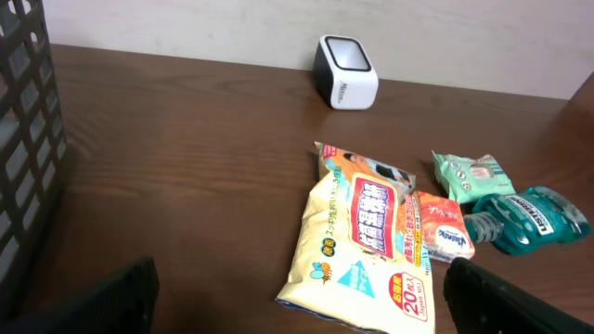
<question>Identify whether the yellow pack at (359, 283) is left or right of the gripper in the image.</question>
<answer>Right.</answer>
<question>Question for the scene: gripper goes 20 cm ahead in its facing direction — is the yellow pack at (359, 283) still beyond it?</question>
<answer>No.</answer>
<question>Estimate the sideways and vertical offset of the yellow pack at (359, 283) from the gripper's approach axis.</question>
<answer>Right: 4.8 cm; down: 11.1 cm.</answer>
